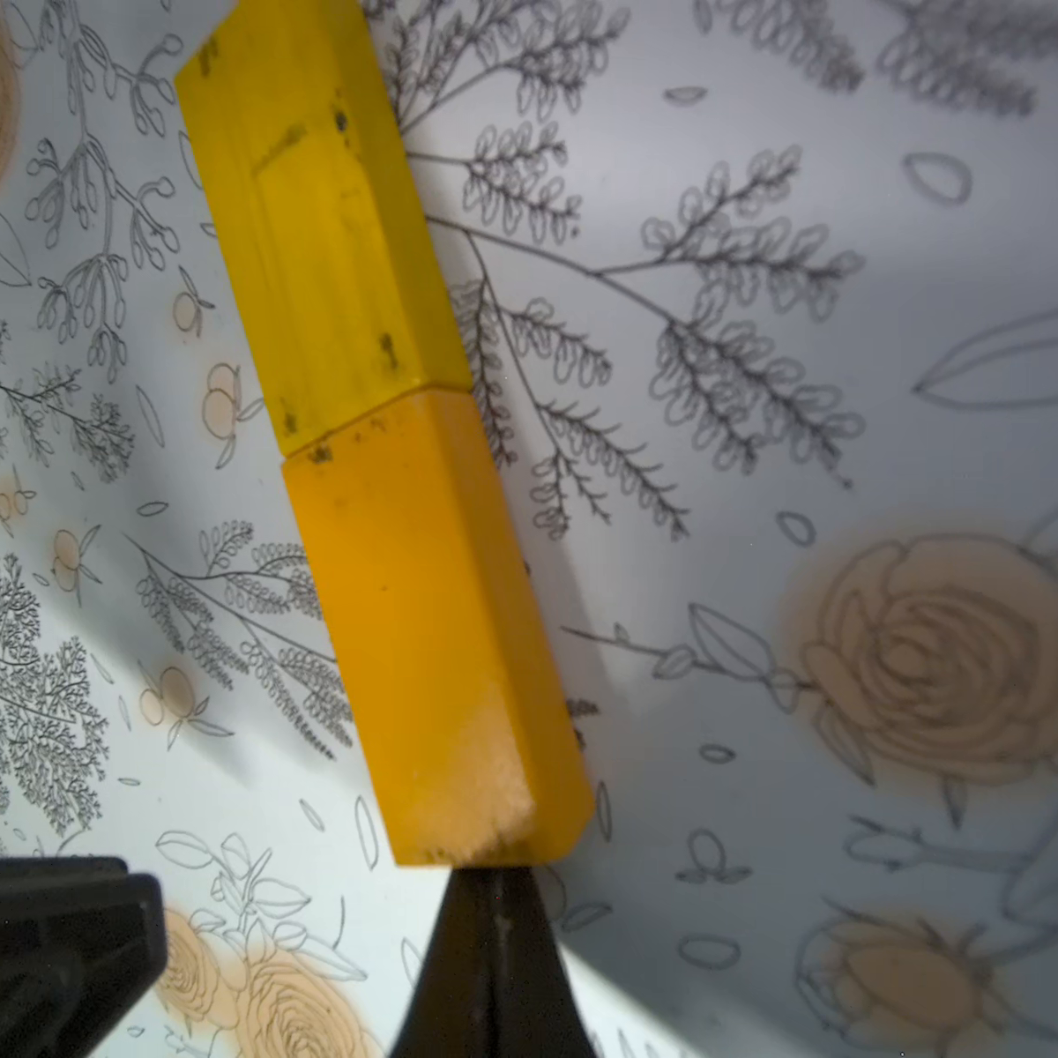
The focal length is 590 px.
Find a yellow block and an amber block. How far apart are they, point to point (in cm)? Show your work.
Yellow block: pixel (326, 239), depth ~ 8.3 cm
Amber block: pixel (424, 622), depth ~ 8.3 cm
Offset in the image plane ~ 5.2 cm
Depth offset = 8.3 - 8.3 = 0.0 cm
Total distance = sqrt(offset in the image plane**2 + depth offset**2) = sqrt(5.2**2 + 0.0**2) = 5.2 cm
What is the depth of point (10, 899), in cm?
7.6
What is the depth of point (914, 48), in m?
0.063
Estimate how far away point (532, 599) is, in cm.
8.9
